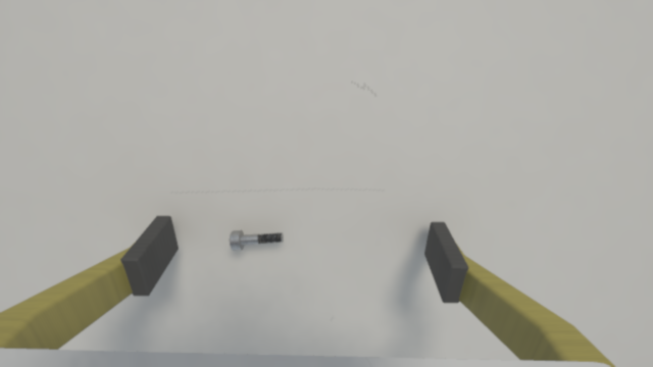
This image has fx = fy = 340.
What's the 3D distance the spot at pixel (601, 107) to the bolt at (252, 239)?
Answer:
Best guess: 13 centimetres.
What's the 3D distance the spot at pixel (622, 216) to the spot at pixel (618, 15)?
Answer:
Best guess: 8 centimetres.
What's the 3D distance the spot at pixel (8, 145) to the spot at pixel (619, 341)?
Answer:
Best guess: 27 centimetres.
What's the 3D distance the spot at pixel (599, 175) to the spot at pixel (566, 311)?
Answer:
Best guess: 7 centimetres.
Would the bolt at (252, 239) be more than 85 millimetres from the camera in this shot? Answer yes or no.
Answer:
Yes.
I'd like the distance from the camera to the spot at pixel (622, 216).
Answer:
About 13 centimetres from the camera.
